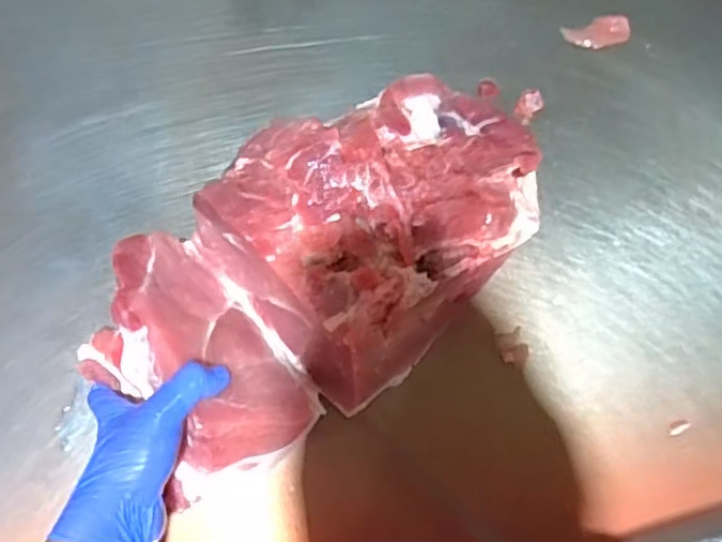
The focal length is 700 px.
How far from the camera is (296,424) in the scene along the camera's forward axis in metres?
0.481

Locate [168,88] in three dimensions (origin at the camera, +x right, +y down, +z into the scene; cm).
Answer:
(-18.3, -17.3, 66.0)

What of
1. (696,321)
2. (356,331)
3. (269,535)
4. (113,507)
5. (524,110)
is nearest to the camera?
(113,507)

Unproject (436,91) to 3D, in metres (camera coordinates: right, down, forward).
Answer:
(0.056, -0.132, 0.515)

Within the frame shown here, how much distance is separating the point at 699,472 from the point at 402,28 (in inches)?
18.70

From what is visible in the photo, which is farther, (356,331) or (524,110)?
(524,110)

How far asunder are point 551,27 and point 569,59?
39mm

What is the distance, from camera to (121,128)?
64.2 centimetres

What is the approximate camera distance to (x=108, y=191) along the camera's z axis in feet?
2.013

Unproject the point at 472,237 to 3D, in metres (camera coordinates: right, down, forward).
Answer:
(0.084, -0.025, 0.528)

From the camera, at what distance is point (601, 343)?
57.3cm

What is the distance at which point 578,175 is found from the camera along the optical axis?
62.7 centimetres

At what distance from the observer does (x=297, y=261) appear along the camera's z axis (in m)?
0.498

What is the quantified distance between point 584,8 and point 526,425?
0.413 meters

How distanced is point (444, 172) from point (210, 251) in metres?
0.195

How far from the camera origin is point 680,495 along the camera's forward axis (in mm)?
534

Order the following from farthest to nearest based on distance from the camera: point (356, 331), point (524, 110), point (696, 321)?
point (524, 110), point (696, 321), point (356, 331)

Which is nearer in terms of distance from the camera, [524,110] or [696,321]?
[696,321]

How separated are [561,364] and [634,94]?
0.900 ft

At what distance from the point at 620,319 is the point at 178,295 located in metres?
0.356

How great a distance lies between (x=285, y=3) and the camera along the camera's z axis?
0.687 meters

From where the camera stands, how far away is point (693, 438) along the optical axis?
550 mm
